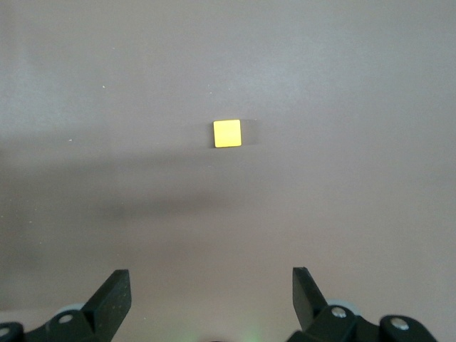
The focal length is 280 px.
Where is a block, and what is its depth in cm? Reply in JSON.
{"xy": [226, 130], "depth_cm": 52.6}
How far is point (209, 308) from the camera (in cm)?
65.9
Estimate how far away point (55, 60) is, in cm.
54.4
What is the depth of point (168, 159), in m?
0.585
